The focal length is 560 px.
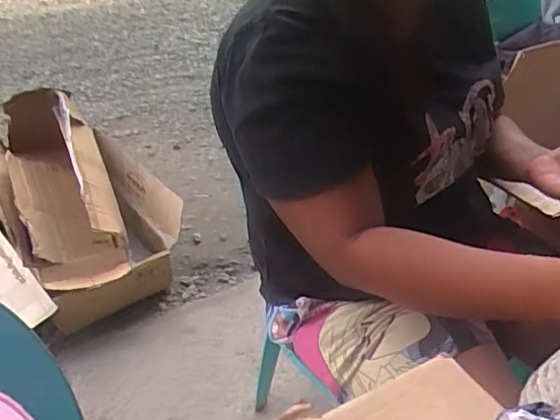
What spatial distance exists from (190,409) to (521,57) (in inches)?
39.37

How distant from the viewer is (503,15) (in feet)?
3.667

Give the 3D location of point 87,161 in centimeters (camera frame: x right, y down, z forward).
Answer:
(-55.7, -14.1, 161.8)

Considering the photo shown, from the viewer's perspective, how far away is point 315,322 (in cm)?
74.4

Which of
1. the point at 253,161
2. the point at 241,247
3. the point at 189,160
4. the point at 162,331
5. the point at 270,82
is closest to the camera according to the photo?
the point at 270,82

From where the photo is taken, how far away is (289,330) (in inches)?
30.40

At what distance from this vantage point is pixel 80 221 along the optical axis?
5.313 ft

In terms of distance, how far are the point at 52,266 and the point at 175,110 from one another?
5.099 ft

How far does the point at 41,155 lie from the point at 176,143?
74.6 centimetres

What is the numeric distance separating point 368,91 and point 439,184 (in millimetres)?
160

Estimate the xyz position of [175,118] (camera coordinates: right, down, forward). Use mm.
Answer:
(-508, -445, 2735)

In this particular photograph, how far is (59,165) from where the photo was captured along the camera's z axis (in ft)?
5.833

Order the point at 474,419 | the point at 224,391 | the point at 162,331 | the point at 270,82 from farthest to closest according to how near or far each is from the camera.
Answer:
the point at 162,331 > the point at 224,391 > the point at 270,82 > the point at 474,419

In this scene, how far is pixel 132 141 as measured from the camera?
8.247 ft

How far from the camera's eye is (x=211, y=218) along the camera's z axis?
1.909 m

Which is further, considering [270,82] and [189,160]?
[189,160]

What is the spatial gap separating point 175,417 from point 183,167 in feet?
3.885

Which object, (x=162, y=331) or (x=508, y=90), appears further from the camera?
(x=162, y=331)

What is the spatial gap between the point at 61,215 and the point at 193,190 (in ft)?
1.780

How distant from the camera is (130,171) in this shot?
1741mm

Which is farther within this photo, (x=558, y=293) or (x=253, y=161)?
(x=253, y=161)

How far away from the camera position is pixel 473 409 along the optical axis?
0.423 metres

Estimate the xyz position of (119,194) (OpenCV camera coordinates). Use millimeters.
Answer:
(-523, -50, 1830)
